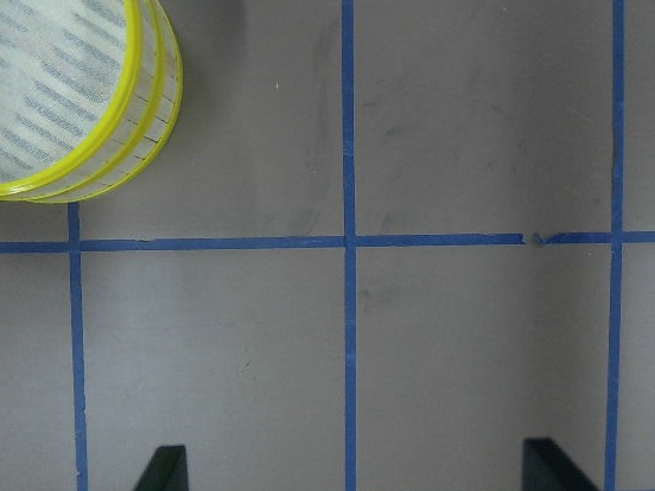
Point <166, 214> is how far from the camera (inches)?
19.0 in
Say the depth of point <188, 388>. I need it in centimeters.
49.2 cm
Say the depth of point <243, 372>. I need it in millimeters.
492 mm
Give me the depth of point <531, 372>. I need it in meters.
0.501 m
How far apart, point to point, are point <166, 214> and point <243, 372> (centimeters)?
15.8 cm
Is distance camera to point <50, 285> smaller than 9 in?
no
